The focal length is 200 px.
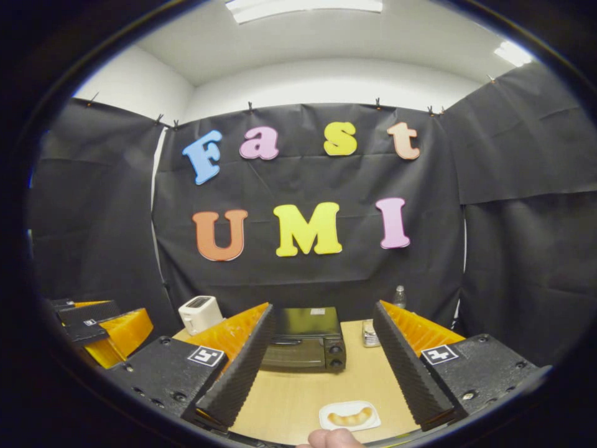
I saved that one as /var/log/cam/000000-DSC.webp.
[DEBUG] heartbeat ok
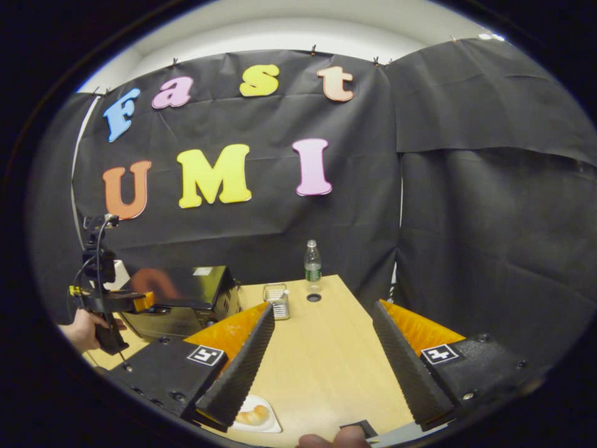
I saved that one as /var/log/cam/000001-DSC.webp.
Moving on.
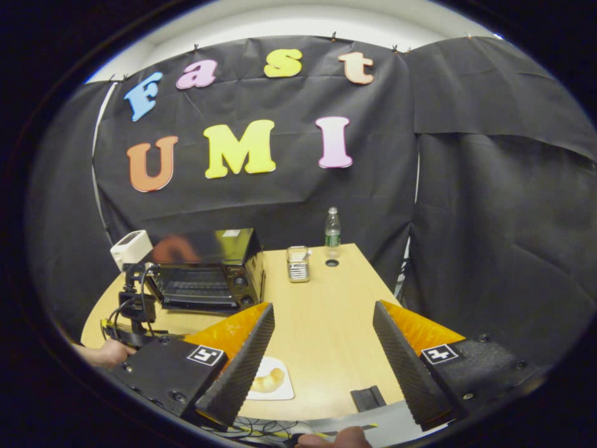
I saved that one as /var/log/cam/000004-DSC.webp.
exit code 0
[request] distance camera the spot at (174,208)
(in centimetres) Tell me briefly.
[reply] Estimated at 89.8 cm.
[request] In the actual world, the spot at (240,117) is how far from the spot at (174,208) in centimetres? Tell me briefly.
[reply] Just about 61.9 cm.
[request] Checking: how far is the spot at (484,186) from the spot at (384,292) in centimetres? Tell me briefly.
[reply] Roughly 64.2 cm.
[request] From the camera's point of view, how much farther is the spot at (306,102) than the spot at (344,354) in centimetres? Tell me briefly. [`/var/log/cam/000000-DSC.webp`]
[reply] by 69.5 cm
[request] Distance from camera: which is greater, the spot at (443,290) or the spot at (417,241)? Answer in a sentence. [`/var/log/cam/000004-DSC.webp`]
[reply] That's the spot at (417,241).
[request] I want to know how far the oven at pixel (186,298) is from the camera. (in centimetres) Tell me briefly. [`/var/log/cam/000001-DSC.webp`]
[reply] About 38.9 cm.
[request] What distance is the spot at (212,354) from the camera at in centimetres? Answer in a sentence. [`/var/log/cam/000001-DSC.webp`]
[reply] The camera is 6.6 cm from the spot at (212,354).
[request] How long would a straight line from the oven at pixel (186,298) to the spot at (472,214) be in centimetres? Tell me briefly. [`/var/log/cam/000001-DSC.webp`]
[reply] About 98.3 cm apart.
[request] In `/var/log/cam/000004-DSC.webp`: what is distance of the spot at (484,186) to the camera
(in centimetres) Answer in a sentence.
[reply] The depth is 52.5 cm.
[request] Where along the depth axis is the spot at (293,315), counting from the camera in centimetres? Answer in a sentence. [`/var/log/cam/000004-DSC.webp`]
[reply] It's about 49.8 cm away.
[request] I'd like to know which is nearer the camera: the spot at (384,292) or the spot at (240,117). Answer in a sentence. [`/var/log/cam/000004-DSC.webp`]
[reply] The spot at (384,292) is the nearer one.
